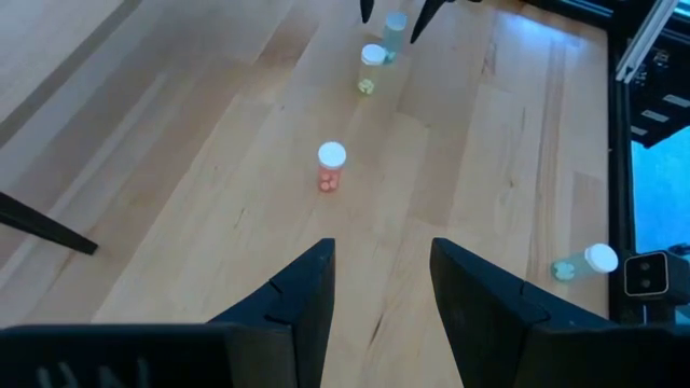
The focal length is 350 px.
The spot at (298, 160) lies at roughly 39.2 centimetres from the camera.
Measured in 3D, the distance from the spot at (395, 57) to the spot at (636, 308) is 40.1 centimetres.
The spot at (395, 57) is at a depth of 47.4 centimetres.
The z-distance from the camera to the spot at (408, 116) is 43.9 centimetres.
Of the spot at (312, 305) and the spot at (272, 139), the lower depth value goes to the spot at (312, 305).
